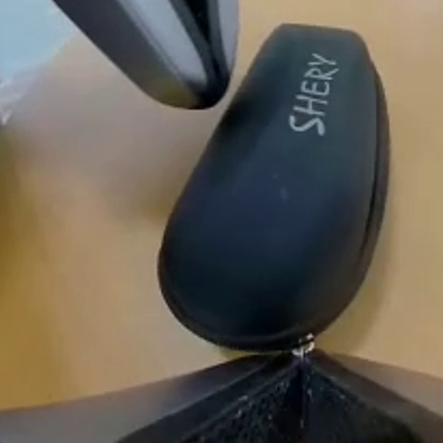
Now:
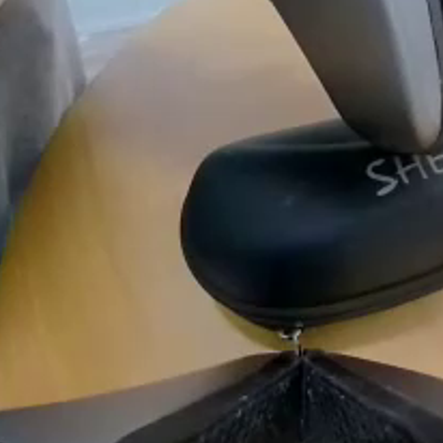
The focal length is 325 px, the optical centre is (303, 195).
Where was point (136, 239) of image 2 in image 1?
[72, 251]
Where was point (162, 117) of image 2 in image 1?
[82, 137]
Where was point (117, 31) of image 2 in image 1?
[39, 66]
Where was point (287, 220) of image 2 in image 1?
moved
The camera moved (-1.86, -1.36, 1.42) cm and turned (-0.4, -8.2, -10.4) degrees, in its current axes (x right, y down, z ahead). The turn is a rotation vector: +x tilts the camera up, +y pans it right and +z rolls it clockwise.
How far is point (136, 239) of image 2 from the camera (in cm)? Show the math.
In image 1: (72, 251)
Lens distortion: too large to triangulate
Depth by eye ≈ 14.5 cm
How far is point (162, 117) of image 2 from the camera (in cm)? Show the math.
In image 1: (82, 137)
Lens distortion: too large to triangulate
Depth by eye ≈ 19.0 cm
